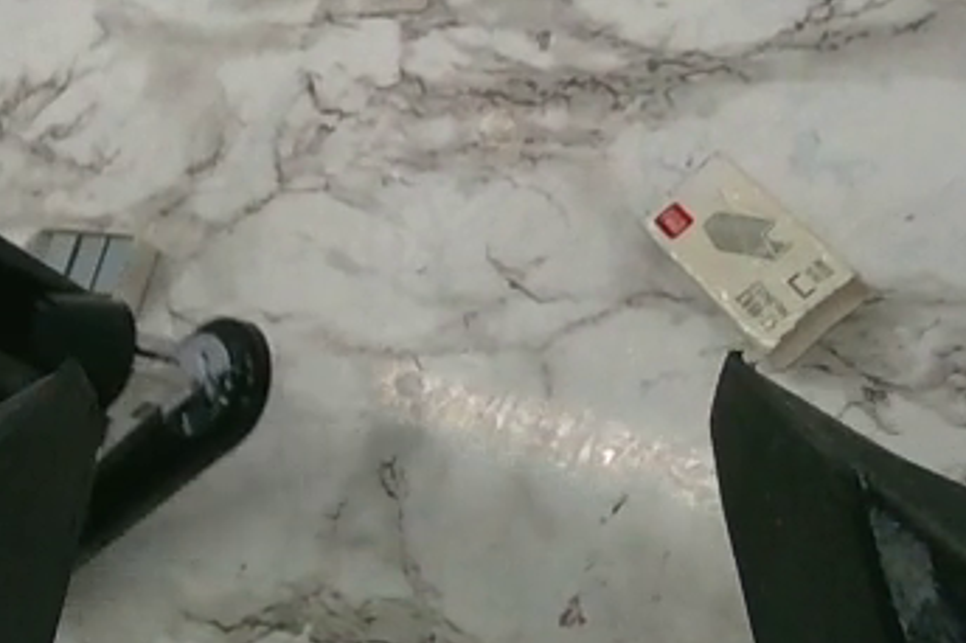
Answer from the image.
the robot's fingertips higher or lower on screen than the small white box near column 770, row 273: lower
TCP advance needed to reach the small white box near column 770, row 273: 9.7 cm
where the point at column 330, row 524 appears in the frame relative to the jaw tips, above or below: below
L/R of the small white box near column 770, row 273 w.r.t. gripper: right
